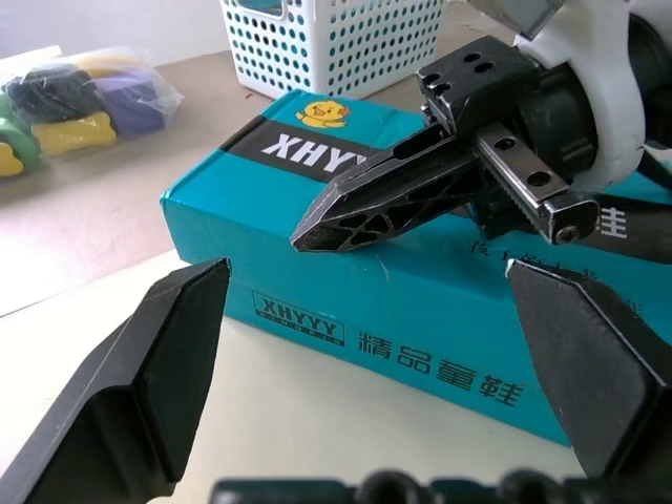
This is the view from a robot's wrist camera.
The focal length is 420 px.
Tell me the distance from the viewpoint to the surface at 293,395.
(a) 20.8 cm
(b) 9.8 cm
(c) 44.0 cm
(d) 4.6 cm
a
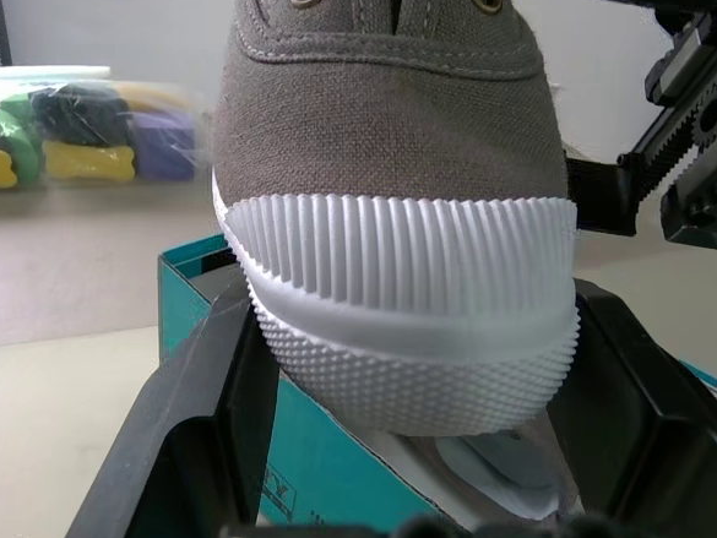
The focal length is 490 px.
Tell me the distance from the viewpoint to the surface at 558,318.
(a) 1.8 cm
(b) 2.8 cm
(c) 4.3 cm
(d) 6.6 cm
d
